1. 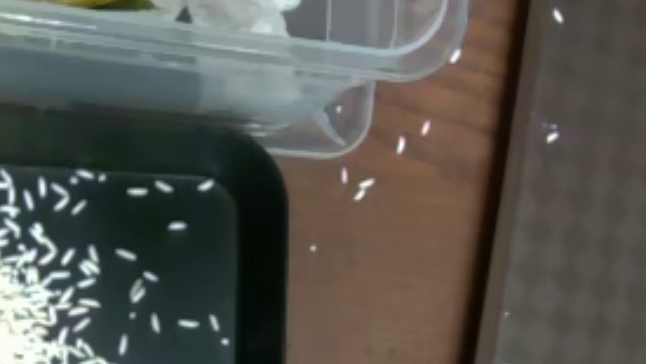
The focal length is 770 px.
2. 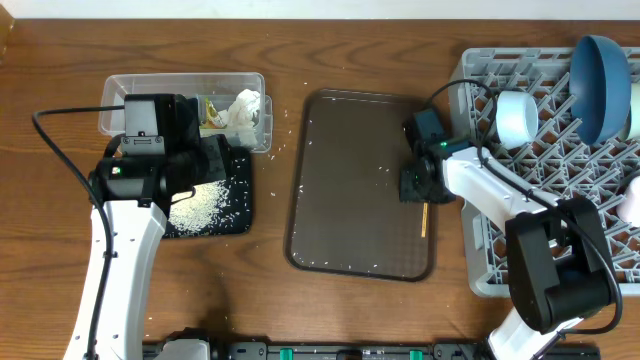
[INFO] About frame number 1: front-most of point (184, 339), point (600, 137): point (184, 339)
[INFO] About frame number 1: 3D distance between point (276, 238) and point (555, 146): 13.8 cm
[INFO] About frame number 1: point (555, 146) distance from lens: 32.7 cm
